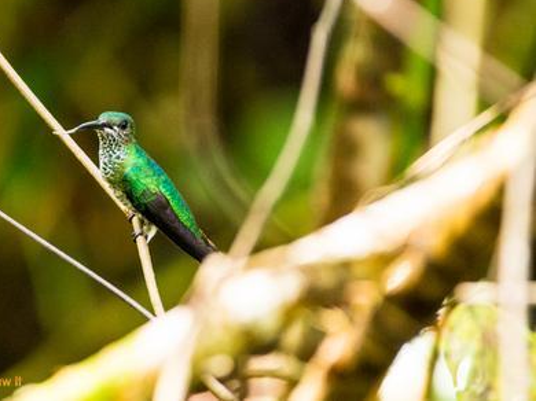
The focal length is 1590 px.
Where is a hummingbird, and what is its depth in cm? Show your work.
Position in the image: (144, 184)
Opposite edges: (95, 120), (201, 260)
Apparent span = √((201 - 95)² + (260 - 120)²) = 176 px
True span ≈ 9.9 cm
Distance from the camera = focal length × true span / apparent span = 1590 × 9.9 / 176 = 89.4 cm
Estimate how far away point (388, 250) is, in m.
0.645
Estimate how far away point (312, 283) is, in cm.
64.3
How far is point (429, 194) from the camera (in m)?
0.636
